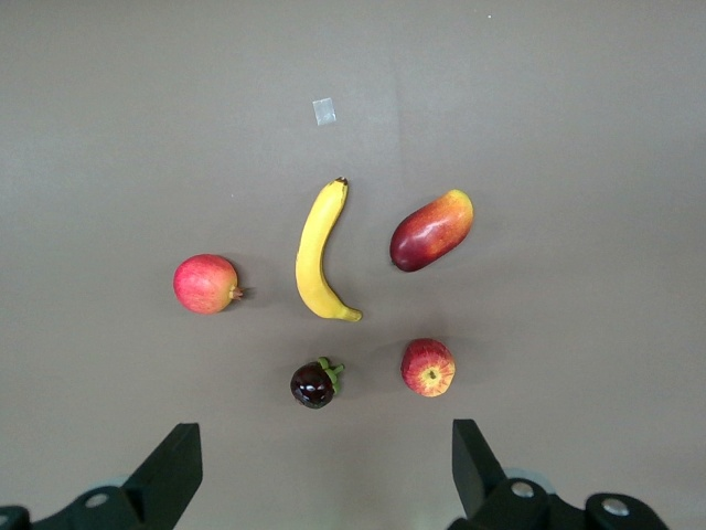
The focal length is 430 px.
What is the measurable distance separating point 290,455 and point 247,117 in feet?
1.59

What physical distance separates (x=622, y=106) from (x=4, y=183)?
2.661 ft

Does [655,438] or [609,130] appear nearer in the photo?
[609,130]

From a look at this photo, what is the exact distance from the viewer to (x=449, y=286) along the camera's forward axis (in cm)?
57.7

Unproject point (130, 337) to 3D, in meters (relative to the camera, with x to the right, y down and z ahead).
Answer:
(-0.326, 0.097, 0.613)

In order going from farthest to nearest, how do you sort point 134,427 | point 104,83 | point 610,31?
point 134,427, point 104,83, point 610,31

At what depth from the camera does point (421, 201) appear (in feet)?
1.82

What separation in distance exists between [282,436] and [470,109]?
52.4 cm

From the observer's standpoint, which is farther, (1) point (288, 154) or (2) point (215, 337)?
(2) point (215, 337)

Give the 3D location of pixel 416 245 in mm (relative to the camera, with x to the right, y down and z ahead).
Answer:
(72, -29, 512)

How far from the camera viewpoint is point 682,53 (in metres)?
0.51

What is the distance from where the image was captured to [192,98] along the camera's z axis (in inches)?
21.37

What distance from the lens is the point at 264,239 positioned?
1.889ft

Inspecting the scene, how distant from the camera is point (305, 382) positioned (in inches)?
22.06

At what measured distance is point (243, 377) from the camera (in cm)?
61.8

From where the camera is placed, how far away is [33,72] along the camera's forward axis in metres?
0.54

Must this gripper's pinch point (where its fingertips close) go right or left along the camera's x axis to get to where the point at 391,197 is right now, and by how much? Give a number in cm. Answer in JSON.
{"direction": "right", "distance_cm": 5.5}

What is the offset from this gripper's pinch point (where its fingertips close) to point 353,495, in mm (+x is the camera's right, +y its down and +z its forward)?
(6, 282, 485)

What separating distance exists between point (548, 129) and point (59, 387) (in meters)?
0.78

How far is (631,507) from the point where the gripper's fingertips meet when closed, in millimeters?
101

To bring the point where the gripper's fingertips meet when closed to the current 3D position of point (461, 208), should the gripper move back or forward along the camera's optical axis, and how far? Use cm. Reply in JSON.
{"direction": "forward", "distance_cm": 34.9}

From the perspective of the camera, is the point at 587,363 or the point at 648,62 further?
the point at 587,363

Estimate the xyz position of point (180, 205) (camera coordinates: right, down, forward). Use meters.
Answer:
(-0.236, -0.086, 0.571)

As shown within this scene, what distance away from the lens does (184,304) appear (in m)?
0.54

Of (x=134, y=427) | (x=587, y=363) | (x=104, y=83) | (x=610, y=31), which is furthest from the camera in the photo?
(x=134, y=427)

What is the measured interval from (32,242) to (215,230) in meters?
0.26

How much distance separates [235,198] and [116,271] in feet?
0.66
